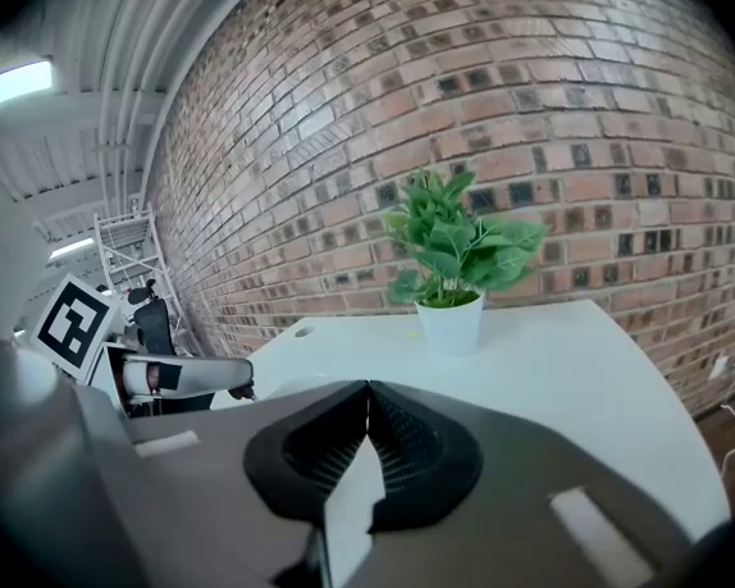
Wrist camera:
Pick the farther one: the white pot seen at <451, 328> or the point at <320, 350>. The point at <320, 350>
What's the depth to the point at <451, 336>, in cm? 26.8 centimetres
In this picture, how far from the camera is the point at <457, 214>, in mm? 231 millimetres
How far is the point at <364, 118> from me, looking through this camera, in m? 0.332 metres
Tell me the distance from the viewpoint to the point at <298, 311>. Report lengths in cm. 65.5 centimetres
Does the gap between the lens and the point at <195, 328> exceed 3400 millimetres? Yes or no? No
